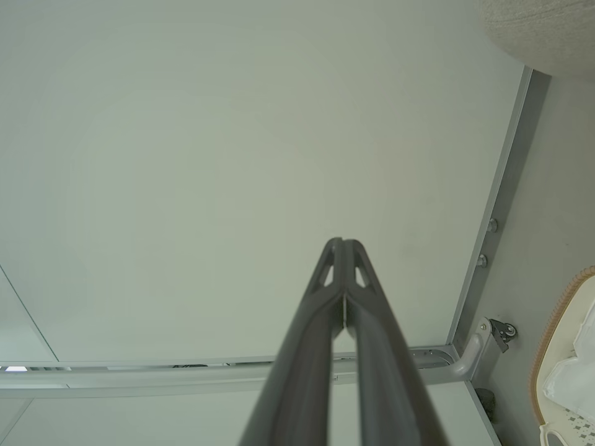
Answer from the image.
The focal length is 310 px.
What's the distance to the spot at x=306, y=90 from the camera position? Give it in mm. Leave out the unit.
569
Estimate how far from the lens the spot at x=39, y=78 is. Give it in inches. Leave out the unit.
22.1
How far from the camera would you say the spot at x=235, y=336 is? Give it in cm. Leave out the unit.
85.6
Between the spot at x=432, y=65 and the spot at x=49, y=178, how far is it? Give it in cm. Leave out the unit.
78.0
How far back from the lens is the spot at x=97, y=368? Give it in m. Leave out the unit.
0.905
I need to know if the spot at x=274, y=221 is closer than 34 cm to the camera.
No.
